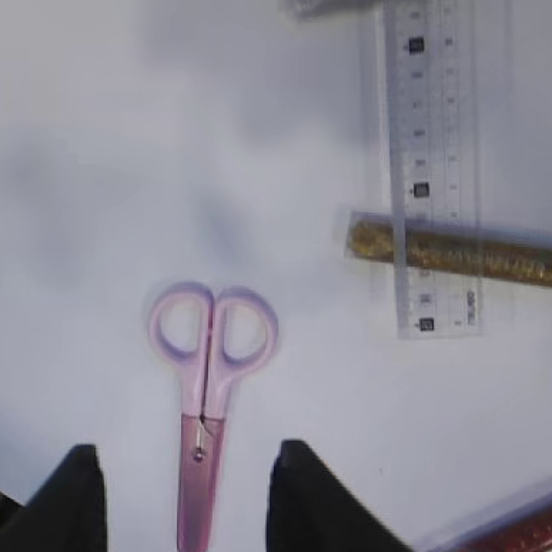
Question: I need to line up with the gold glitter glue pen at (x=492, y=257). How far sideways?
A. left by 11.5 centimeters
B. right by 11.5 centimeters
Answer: B

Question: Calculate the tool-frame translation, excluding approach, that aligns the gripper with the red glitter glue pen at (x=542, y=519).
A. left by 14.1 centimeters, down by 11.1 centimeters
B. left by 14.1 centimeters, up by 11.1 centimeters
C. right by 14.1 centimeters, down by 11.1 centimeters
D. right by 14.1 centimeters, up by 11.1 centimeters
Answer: C

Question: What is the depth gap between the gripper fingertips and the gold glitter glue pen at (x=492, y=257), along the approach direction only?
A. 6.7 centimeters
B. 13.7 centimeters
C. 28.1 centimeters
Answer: B

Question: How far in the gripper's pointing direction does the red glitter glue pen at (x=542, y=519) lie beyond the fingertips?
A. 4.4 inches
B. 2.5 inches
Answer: A

